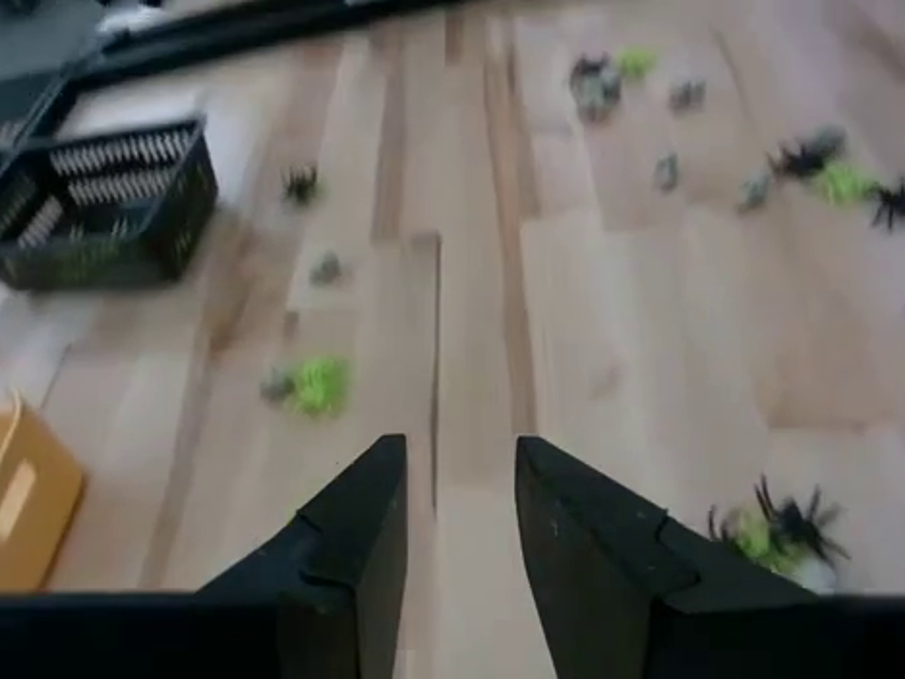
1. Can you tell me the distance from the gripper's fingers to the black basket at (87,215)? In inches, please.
17.3 inches
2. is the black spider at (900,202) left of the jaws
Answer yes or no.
no
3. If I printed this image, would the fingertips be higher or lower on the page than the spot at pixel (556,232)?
lower
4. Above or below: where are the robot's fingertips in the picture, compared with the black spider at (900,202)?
below
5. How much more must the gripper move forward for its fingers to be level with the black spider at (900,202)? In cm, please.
19.7 centimetres
